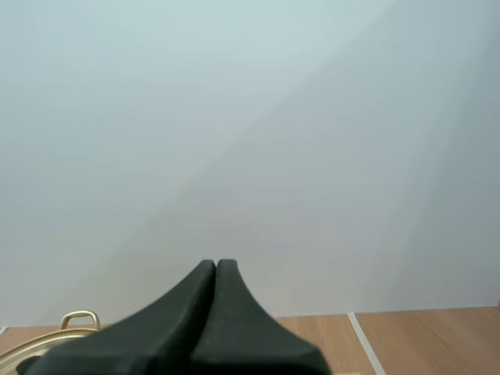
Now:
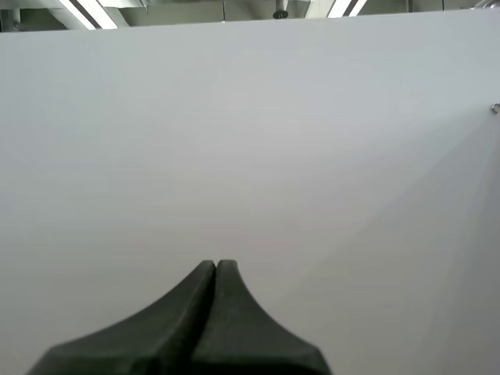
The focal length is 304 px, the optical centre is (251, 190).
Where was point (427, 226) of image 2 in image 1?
[438, 26]
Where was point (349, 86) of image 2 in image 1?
out of view
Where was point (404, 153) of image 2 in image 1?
out of view
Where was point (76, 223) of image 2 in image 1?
[57, 17]
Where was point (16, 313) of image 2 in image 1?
[7, 119]
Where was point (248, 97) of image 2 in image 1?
out of view
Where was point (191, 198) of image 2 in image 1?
out of view
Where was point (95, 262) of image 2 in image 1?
[82, 64]
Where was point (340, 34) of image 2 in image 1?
out of view
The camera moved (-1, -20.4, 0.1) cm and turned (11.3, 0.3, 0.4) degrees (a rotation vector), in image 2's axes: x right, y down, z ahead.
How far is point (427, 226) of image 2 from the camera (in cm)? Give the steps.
Same point in image 1: (438, 26)
Lens distortion: small
Without the rotation = (438, 26) rotated by (-11.3, -0.3, -0.4) degrees = (420, 96)
Disparity in y = 96 - 226 = -130 px
Pixels from centre = 96 - 190 = -94 px
Depth = (focal length * move down - pixels from centre * move ahead) / disparity = (304 * (-20.4) - (-94) * 0.1) / (-130) = (-6201.6 - (-9.4)) / (-130) = -6192.2 / (-130) = 47.6 cm
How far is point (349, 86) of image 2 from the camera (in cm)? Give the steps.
Same point in image 1: out of view, so can't triangulate
Depth ≈ 45.9 cm
